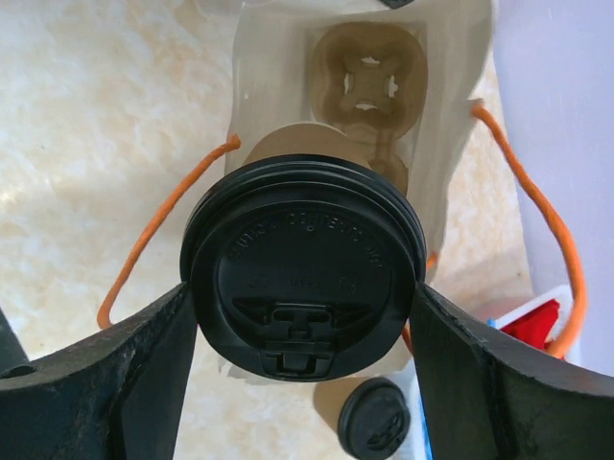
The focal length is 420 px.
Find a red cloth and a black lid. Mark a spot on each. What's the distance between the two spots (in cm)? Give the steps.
Red cloth: pixel (530, 330), depth ≈ 56.7 cm
Black lid: pixel (303, 251), depth ≈ 13.5 cm
Difference in the image plane ≈ 32.4 cm
Depth difference = 56.7 - 13.5 = 43.2 cm
Straight-line distance = √(difference in the image plane² + depth difference²) = √(32.4² + 43.2²) = 54.0 cm
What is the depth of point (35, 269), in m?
0.35
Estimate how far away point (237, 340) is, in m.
0.15
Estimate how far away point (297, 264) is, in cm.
13.8
